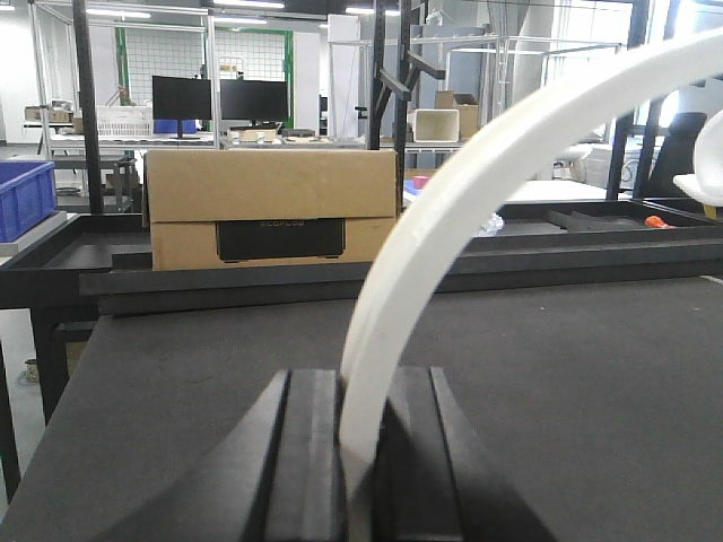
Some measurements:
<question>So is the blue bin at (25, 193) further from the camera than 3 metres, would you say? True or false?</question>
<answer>False</answer>
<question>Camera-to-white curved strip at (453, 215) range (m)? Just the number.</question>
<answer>0.081</answer>
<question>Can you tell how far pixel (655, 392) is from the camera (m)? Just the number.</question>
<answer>0.778</answer>
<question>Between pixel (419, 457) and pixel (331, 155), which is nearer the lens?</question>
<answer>pixel (419, 457)</answer>
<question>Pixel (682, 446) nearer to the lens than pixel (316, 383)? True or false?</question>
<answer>False</answer>
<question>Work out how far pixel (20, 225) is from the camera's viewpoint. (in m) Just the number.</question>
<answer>1.537</answer>
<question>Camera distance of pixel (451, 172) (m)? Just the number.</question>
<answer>0.089</answer>
